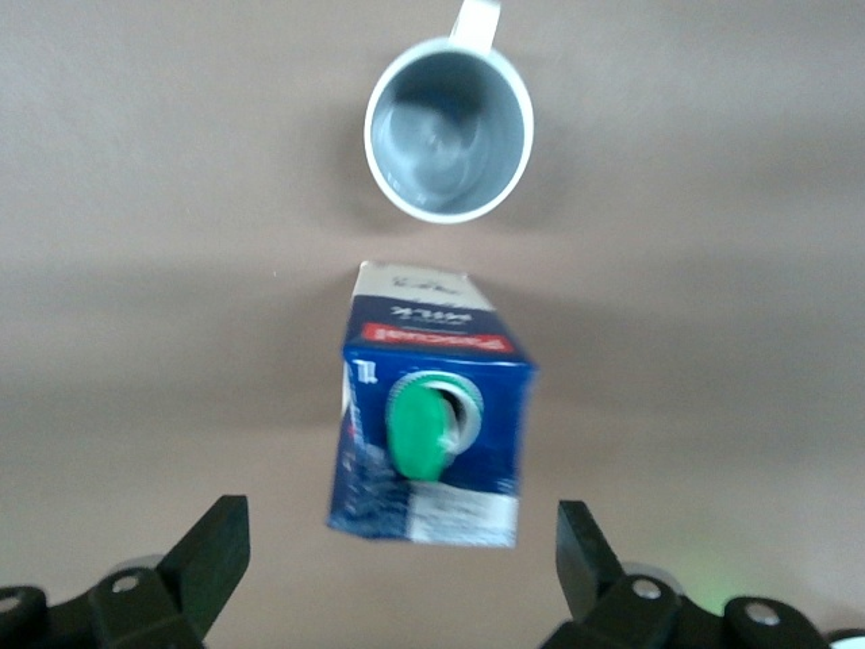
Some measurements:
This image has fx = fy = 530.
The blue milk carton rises 20.4 cm from the work surface.
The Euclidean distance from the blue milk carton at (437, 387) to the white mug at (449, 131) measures 21.6 cm.
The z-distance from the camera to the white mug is 33.8 cm.
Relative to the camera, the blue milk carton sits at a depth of 18.1 cm.
